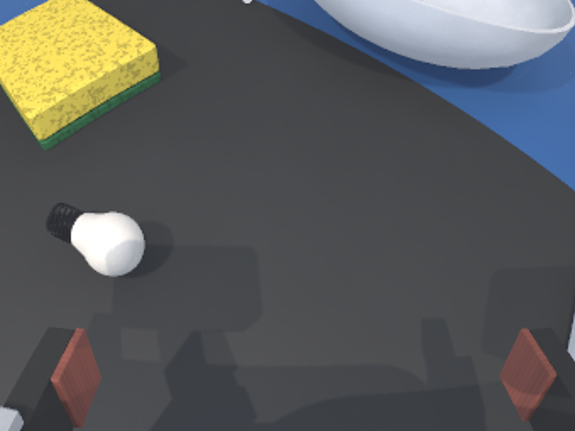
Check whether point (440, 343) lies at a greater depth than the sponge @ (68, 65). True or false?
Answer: false
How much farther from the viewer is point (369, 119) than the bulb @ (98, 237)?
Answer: 73 millimeters
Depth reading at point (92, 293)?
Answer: 143 millimeters
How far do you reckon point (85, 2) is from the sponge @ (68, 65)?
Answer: 72 millimeters
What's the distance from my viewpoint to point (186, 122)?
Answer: 194 millimeters
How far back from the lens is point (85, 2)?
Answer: 216 millimeters
